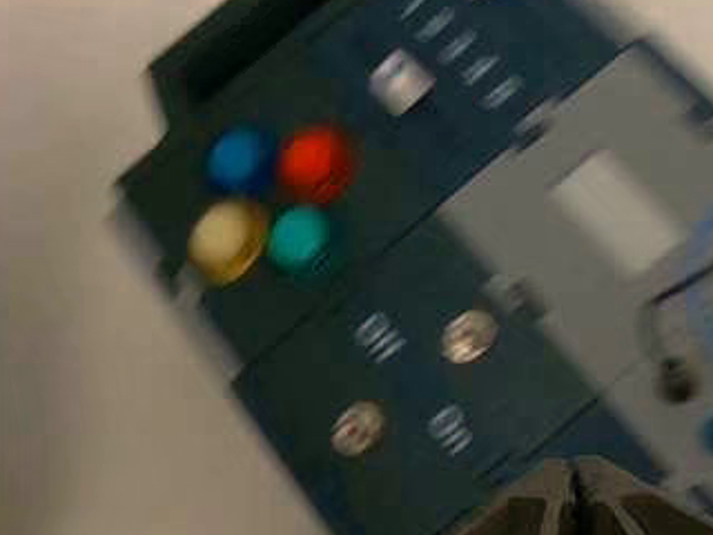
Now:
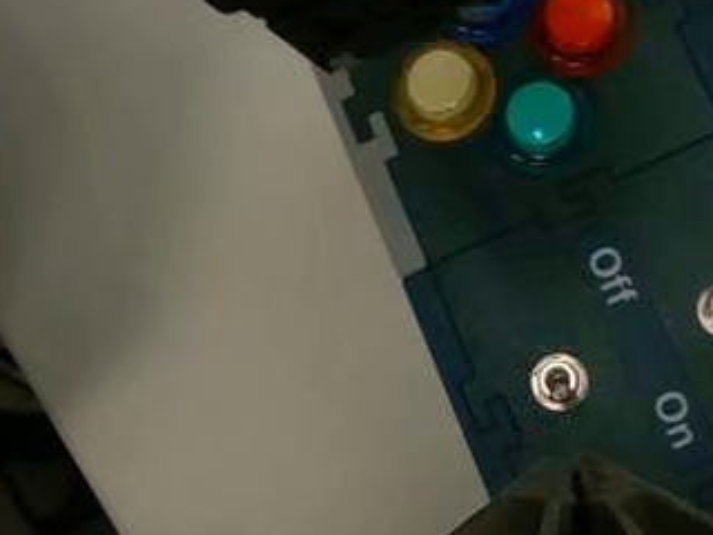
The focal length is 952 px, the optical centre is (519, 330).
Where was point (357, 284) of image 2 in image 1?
[223, 419]
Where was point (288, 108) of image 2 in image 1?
[140, 298]
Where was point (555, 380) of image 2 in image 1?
[355, 427]
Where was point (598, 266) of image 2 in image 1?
[365, 335]
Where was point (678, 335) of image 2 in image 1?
[438, 366]
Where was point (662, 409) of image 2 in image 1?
[436, 427]
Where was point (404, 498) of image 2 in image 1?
out of view
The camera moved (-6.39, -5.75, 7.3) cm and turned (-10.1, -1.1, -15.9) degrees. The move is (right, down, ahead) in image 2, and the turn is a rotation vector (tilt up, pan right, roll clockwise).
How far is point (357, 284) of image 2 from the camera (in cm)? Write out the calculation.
In image 1: (223, 419)
Lens distortion: small
With the camera's turn undone = (223, 419) rotated by (10.1, 1.1, 15.9) degrees = (251, 171)
Parallax in y = 171 - 284 = -113 px
Pixels from centre = 171 - 330 = -159 px
Depth = (focal length * move down - pixels from centre * move ahead) / parallax = (952 * (-5.75) - (-159) * 7.3) / (-113) = (-5474 - (-1160.7)) / (-113) = -4313.3 / (-113) = 38.2 cm
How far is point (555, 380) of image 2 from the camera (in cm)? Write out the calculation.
In image 1: (355, 427)
Lens distortion: small
With the camera's turn undone = (355, 427) rotated by (10.1, 1.1, 15.9) degrees = (376, 215)
Parallax in x = 376 - 555 = -179 px
Pixels from centre = 376 - 519 = -143 px
Depth = (focal length * move right - pixels from centre * move ahead) / parallax = (952 * (-6.39) - (-143) * 7.3) / (-179) = (-6083.28 - (-1043.9)) / (-179) = -5039.38 / (-179) = 28.2 cm
